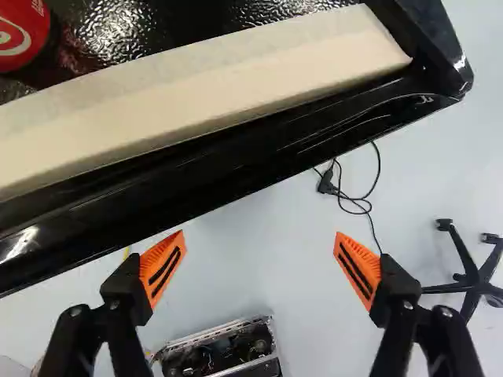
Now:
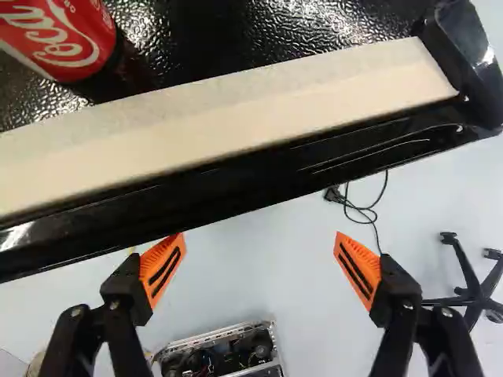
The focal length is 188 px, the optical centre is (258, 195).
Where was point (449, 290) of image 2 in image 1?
[448, 277]
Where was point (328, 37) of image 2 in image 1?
[267, 8]
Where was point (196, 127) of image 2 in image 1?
[135, 107]
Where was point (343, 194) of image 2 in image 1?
[336, 185]
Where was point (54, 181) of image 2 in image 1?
[2, 169]
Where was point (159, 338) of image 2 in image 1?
[159, 338]
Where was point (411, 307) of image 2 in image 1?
on the gripper
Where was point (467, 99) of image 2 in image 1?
[424, 68]
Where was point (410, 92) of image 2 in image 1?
[359, 61]
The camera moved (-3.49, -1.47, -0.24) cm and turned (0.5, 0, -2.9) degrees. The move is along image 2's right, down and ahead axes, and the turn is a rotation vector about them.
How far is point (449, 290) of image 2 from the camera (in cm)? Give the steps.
Match in image 1: (448, 277)
Lens distortion: too large to triangulate
Estimated depth ≈ 104.2 cm
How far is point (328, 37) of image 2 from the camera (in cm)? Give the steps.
Match in image 1: (267, 8)
Lens distortion: small
With the camera's turn undone = (267, 8) rotated by (-0.5, 0, 2.9) degrees = (276, 12)
Shift in x = 276 - 328 = -52 px
Pixels from centre = 276 - 258 = 18 px
Depth = (focal length · move right - pixels from centre · move ahead) / shift = (188 · (-3.49) - 18 · (-0.24)) / (-52) = (-656.12 - (-4.32)) / (-52) = -651.8 / (-52) = 12.5 cm
